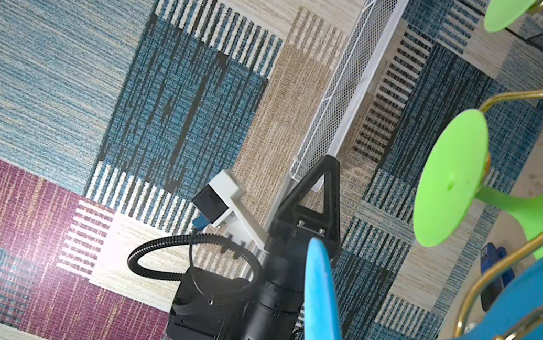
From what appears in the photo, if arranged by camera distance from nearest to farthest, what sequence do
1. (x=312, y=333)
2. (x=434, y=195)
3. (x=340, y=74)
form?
1. (x=312, y=333)
2. (x=434, y=195)
3. (x=340, y=74)

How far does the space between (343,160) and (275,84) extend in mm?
183

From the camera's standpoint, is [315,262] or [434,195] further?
[434,195]

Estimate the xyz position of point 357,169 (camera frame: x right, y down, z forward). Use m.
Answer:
(0.175, 0.000, 0.699)

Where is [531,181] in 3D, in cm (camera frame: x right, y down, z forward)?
(46.9, 1.7, 56.7)

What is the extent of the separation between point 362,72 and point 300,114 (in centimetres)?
14.6

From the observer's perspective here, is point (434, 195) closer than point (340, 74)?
Yes

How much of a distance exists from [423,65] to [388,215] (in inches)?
11.22

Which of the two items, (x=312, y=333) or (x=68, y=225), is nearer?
(x=312, y=333)

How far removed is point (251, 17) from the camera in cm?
68.7

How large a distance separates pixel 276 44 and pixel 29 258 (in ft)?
1.909

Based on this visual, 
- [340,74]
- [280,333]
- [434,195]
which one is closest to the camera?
[434,195]

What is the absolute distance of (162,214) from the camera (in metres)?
0.720

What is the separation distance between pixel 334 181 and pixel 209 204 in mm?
125

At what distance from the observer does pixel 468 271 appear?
700mm

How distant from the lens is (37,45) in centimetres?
70.6

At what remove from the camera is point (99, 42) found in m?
0.701

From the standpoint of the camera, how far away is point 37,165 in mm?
722

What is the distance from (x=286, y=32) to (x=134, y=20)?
25.6 centimetres

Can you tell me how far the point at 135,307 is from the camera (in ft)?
2.413

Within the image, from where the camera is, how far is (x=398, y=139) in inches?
27.13

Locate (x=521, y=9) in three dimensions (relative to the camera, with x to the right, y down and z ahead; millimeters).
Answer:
(126, -76, 167)

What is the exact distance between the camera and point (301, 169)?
66.0 cm
